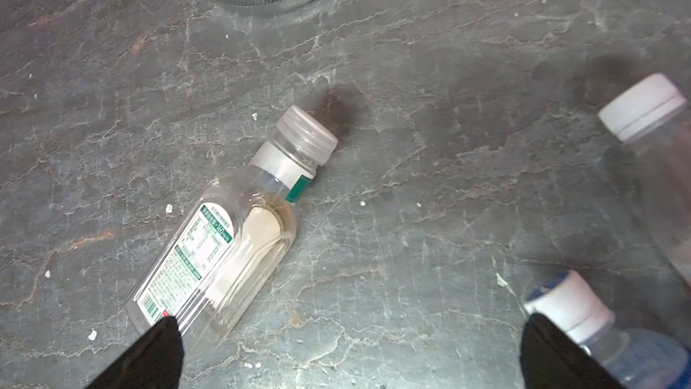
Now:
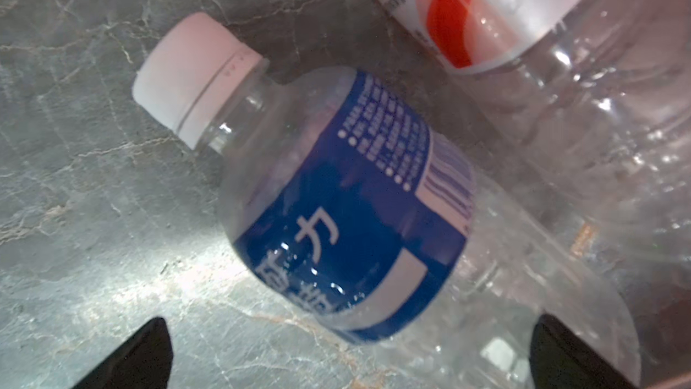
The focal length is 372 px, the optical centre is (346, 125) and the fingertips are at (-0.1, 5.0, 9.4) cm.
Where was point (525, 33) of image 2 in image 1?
out of view
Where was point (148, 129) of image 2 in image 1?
[494, 310]
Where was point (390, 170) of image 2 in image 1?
out of view
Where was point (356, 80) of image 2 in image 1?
[689, 357]
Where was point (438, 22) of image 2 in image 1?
out of view
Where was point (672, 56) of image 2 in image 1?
out of view
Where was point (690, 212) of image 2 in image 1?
out of view
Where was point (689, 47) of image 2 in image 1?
out of view
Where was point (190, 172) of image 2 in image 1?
[512, 351]
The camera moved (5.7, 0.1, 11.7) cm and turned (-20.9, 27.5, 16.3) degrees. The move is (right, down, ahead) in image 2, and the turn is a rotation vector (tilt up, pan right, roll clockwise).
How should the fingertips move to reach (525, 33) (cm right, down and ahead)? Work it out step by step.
Same point in image 1: out of view, so can't triangulate
Estimated depth ~ 8.9 cm
Right of the camera = (x - centre x) * depth / focal length = (525 - 346) * 8.9 / 372 = 4.3 cm
Down from the camera = (y - centre y) * depth / focal length = (33 - 125) * 8.9 / 372 = -2.2 cm
Offset = (right, down, depth) - fingertips = (4.3, -2.2, 8.9) - (-0.1, 5.0, 9.4) = (4.4, -7.2, -0.5) cm
Between the fingers? no
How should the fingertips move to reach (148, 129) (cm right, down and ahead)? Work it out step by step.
Same point in image 1: (494, 310)
Lens distortion: small
Without the rotation = (494, 310) rotated by (20.9, -27.5, -16.3) degrees = (325, 136)
Disparity in x = 325 - 148 = 177 px
Pixels from centre = 325 - 346 = -21 px
Depth = (focal length * move right - pixels from centre * move ahead) / disparity = (372 * 5.7 - (-21) * 11.7) / 177 = (2120.4 - (-245.7)) / 177 = 2366.1 / 177 = 13.4 cm
Right of the camera = (x - centre x) * depth / focal length = (148 - 346) * 13.4 / 372 = -7.1 cm
Down from the camera = (y - centre y) * depth / focal length = (129 - 125) * 13.4 / 372 = 0.1 cm
Offset = (right, down, depth) - fingertips = (-7.1, 0.1, 13.4) - (-0.1, 5.0, 9.4) = (-7.0, -4.9, 4.0) cm
Between the fingers? no
